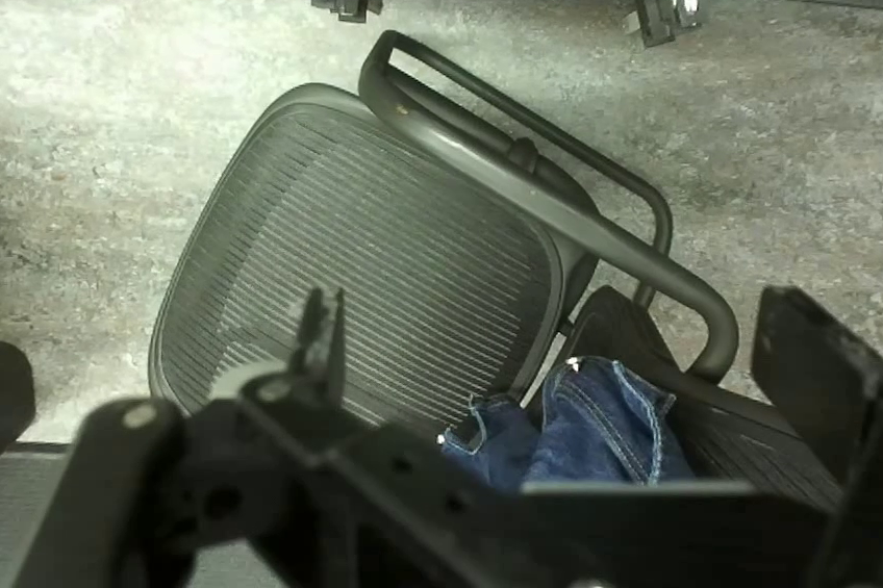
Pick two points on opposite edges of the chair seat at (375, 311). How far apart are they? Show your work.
True size: about 44.4 cm
Edges: (202, 216), (514, 388)
Size in the image = sqrt((514 - 202)^2 + (388 - 216)^2) = 356 px
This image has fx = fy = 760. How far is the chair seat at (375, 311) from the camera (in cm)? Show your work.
Depth = focal length * true size / size in the image = 760 * 44.4 / 356 = 94.8 cm
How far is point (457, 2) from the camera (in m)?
1.225
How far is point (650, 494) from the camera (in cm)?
9.6
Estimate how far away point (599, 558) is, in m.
0.077
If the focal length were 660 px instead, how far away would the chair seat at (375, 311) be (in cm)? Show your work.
Depth = focal length * true size / size in the image = 660 * 44.4 / 356 = 82.3 cm
